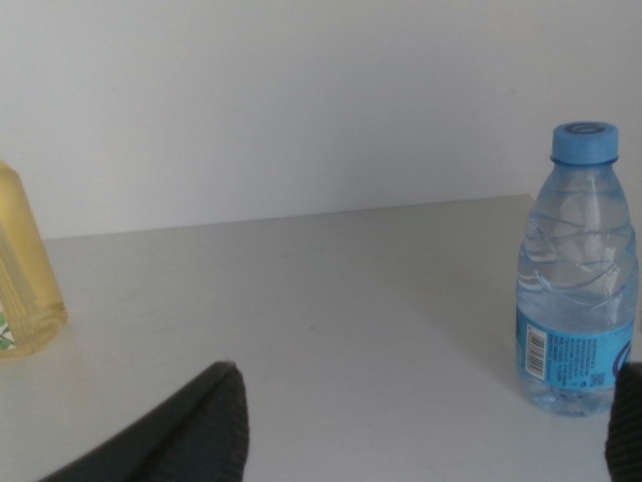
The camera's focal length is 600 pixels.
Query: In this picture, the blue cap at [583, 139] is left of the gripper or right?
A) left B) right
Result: B
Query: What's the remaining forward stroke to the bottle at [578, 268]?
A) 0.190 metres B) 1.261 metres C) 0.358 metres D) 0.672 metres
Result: A
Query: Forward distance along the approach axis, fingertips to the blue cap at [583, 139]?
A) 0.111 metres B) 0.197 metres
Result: B
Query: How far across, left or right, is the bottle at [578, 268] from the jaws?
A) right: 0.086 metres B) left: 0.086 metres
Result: A
